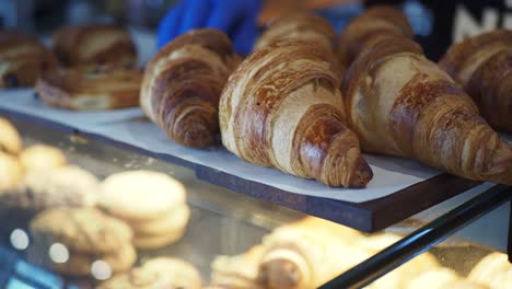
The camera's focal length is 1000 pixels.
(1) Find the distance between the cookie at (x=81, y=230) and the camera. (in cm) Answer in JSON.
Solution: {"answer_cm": 76.6}
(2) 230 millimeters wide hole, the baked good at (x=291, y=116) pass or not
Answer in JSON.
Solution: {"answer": true}
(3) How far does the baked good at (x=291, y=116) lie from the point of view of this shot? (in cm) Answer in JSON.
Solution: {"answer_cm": 75.3}
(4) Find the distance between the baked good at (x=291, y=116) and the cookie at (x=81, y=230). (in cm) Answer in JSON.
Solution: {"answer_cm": 18.4}
